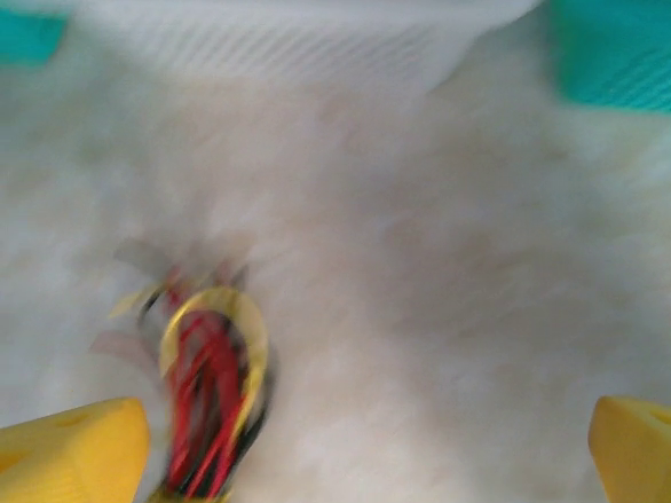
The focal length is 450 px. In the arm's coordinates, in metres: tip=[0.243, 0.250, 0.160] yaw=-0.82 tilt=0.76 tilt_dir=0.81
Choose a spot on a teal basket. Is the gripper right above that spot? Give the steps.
Teal basket: pixel (645, 36)
Spot straight below the gripper: (383, 403)
Offset right in the picture ≈ 0.112 m
Offset up in the picture ≈ 0.144 m
Picture right, in the arm's axes = (cos(yaw), sin(yaw)) = (cos(-0.82), sin(-0.82)) = (0.682, -0.731)
Picture up, in the arm's axes = (-sin(yaw), cos(yaw)) = (0.731, 0.682)
Move = offset right × picture right + offset up × picture up = 0.112 × (0.682, -0.731) + 0.144 × (0.731, 0.682) = (0.182, 0.016) m
Target = tip + move = (0.243, 0.250) + (0.182, 0.016) = (0.425, 0.266) m
Length of the move = √(0.182² + 0.016²) = 0.183 m
Lined up (within 0.02 m)? 0.183 ≥ 0.02, so no
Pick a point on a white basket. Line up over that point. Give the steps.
White basket: pixel (393, 30)
Spot straight below the gripper: (383, 403)
Offset right in the picture ≈ 0.009 m
Offset up in the picture ≈ 0.152 m
Picture right, in the arm's axes = (cos(yaw), sin(yaw)) = (cos(-0.82), sin(-0.82)) = (0.682, -0.731)
Picture up, in the arm's axes = (-sin(yaw), cos(yaw)) = (0.731, 0.682)
Move = offset right × picture right + offset up × picture up = 0.009 × (0.682, -0.731) + 0.152 × (0.731, 0.682) = (0.117, 0.097) m
Target = tip + move = (0.243, 0.250) + (0.117, 0.097) = (0.360, 0.347) m
Length of the move = √(0.117² + 0.097²) = 0.152 m
Lined up already (within 0.02 m)? 0.152 ≥ 0.02, so no
